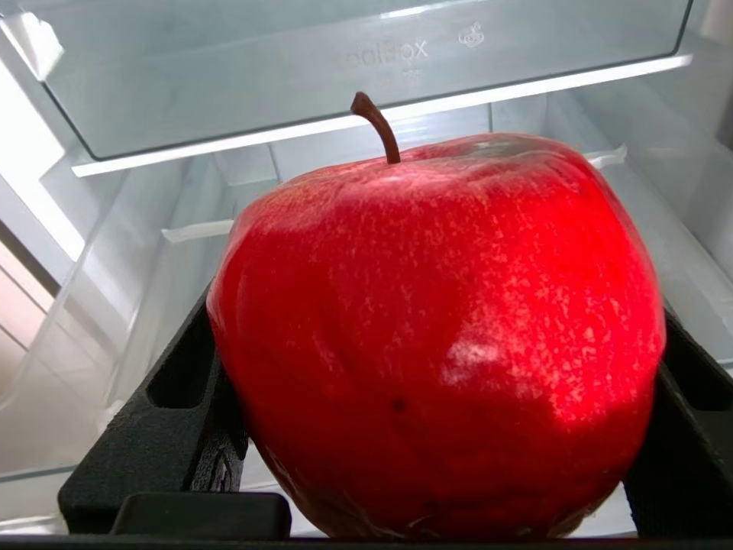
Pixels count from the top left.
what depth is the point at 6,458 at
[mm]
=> 263
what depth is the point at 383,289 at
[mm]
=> 67
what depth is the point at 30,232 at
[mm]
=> 404
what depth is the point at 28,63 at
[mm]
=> 345
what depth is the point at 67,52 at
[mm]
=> 343
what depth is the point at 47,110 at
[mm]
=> 366
